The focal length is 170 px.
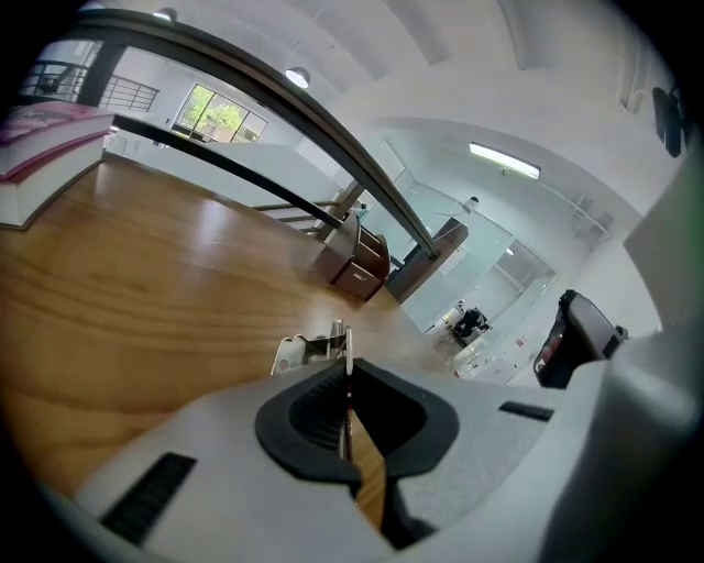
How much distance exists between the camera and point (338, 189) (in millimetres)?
2035

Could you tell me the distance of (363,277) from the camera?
1.113 feet

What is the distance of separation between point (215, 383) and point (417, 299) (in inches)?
130.73

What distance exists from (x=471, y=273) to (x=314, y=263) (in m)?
3.092

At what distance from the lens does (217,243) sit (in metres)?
0.191

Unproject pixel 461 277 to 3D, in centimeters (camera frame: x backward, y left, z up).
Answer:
(-264.4, -195.4, 4.3)

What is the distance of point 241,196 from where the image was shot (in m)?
1.438

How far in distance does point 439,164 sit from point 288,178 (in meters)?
3.459

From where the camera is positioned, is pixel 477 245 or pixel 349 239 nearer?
pixel 349 239

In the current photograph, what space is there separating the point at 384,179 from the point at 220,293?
562 mm

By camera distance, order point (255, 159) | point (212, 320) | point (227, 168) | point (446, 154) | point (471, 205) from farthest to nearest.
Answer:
point (446, 154)
point (255, 159)
point (471, 205)
point (227, 168)
point (212, 320)

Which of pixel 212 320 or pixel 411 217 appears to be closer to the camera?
pixel 212 320

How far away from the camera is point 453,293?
2.696 m

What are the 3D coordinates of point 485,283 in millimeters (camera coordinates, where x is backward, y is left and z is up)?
(-4263, -4085, -95)

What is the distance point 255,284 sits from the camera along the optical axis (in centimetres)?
19.6

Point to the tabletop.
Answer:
(165, 297)

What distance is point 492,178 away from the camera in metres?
2.346

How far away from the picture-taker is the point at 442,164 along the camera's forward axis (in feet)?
9.971
